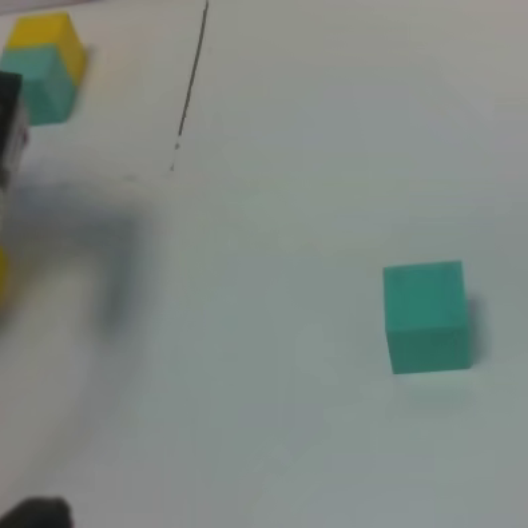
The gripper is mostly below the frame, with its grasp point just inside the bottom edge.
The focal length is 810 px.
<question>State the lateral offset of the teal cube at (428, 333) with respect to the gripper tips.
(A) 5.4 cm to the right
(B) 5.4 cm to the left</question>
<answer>A</answer>
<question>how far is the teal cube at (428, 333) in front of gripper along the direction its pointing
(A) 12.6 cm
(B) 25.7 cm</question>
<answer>B</answer>
